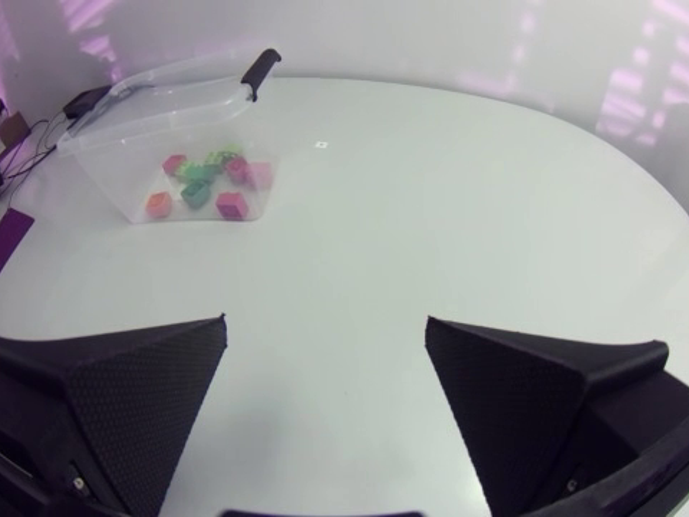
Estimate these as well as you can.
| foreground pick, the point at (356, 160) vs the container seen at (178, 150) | The container seen at (178, 150). |
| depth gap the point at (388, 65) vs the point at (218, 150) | 0.299m. |
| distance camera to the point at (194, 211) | 0.399m. |
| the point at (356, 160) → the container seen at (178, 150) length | 0.256m. |
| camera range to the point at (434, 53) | 0.552m. |
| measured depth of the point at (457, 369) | 0.084m. |
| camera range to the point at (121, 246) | 0.402m. |
